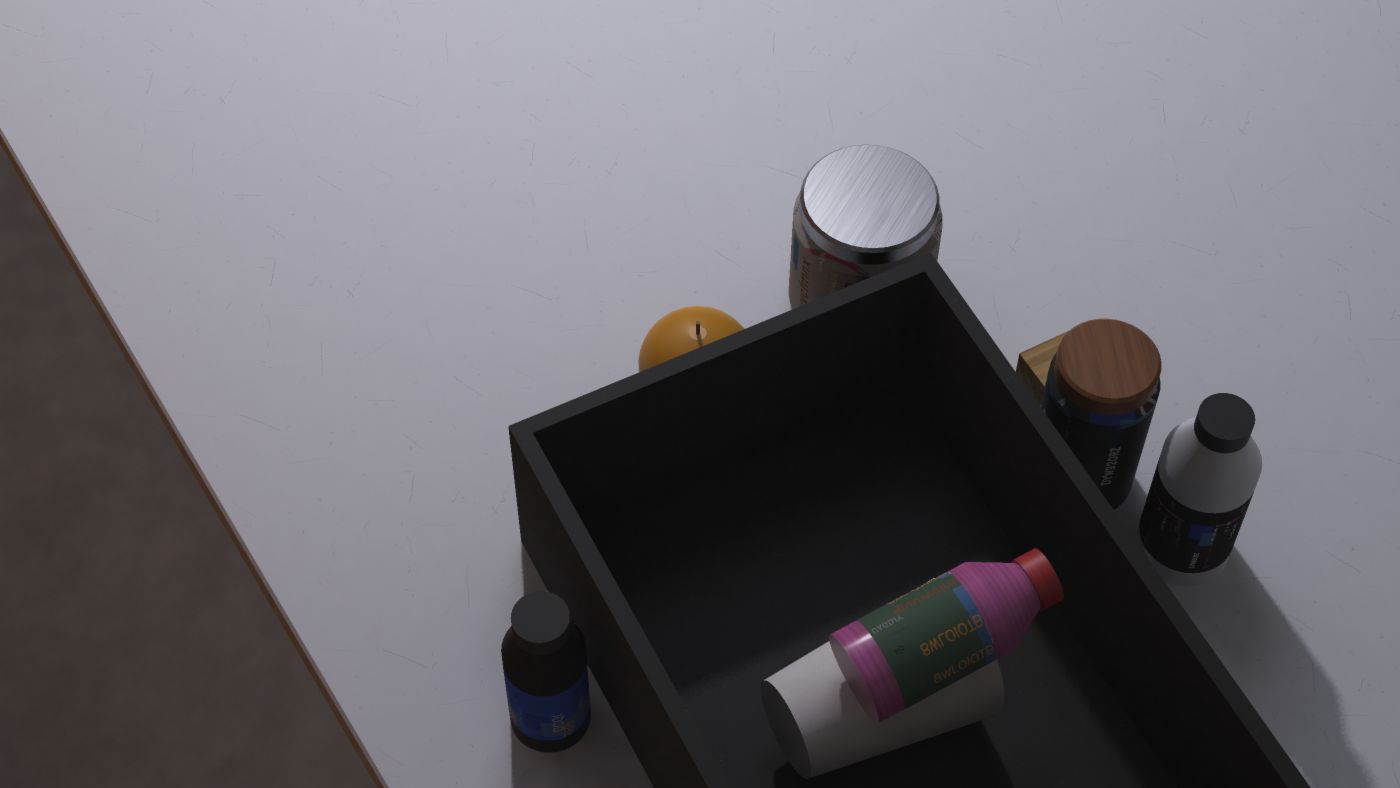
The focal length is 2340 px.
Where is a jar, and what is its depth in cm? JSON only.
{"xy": [1104, 399], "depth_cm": 125.6}
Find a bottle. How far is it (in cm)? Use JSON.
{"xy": [942, 631], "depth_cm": 116.8}
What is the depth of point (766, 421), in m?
1.352
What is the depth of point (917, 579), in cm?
132.9
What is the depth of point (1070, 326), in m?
1.433
